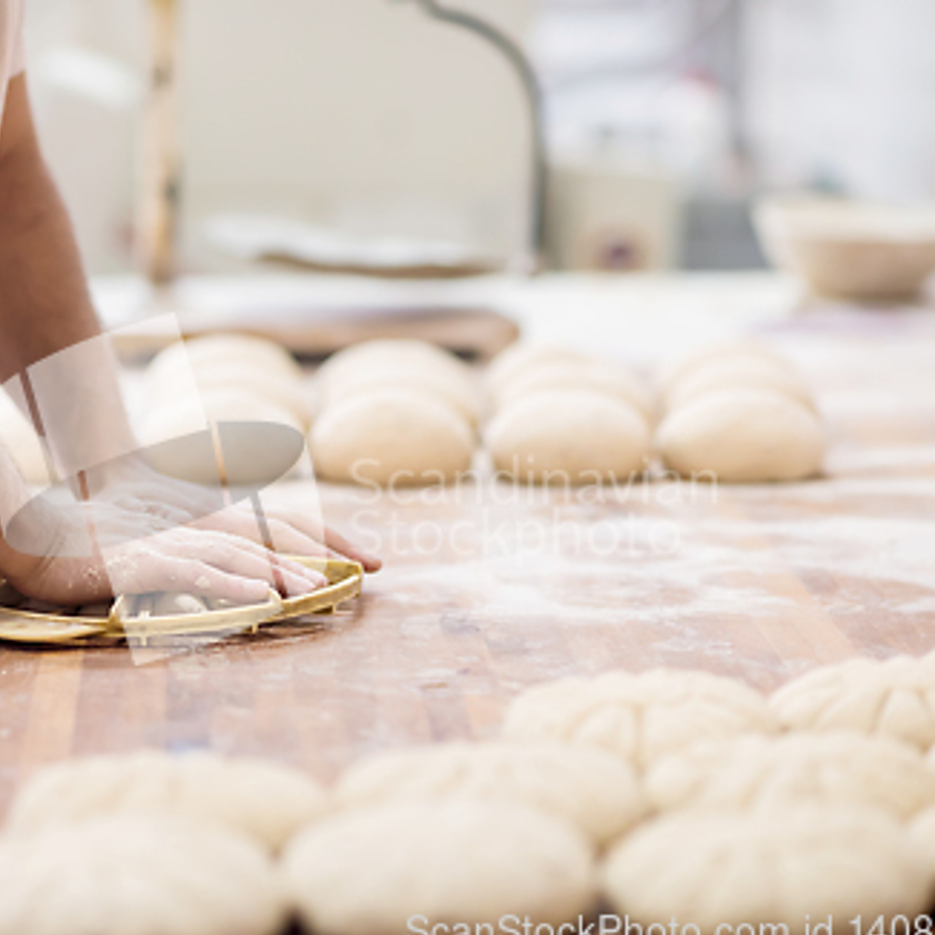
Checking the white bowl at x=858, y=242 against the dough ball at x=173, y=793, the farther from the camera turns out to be the white bowl.
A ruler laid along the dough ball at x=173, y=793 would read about 0.12 m.
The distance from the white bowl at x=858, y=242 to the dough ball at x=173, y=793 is 1.47 m.
